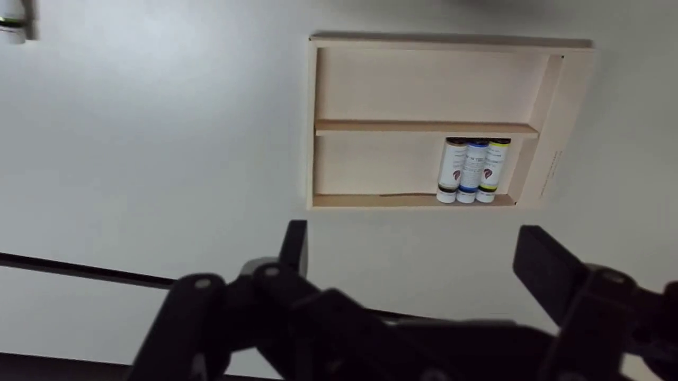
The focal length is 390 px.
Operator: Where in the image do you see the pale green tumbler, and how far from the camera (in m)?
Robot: No pale green tumbler in this image
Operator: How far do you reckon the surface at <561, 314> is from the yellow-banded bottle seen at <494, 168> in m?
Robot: 0.322
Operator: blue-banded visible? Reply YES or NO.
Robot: YES
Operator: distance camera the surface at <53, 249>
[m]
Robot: 0.444
